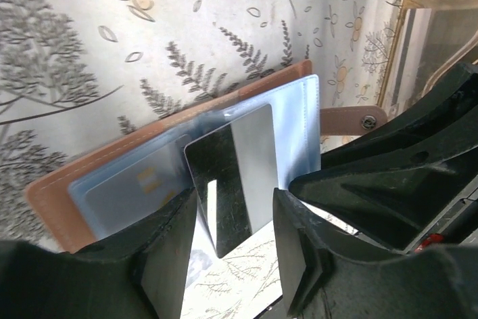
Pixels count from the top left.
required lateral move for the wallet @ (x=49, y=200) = Left
